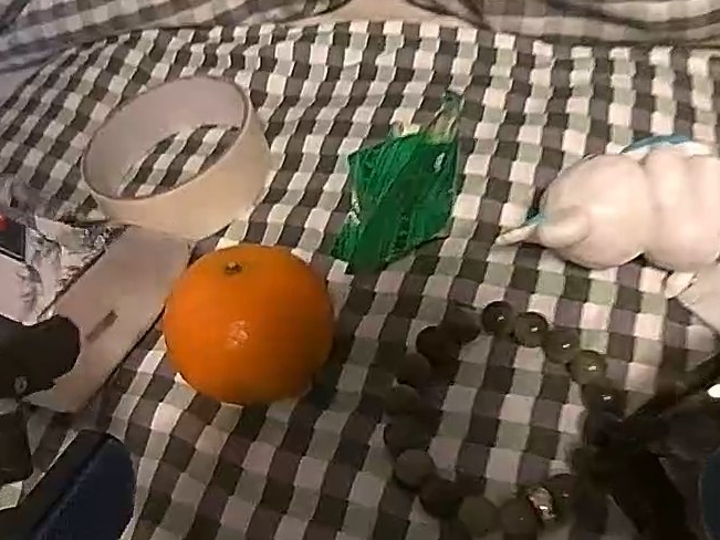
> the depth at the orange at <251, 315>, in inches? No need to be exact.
Roughly 8 inches.
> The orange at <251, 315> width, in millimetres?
Roughly 55 millimetres.
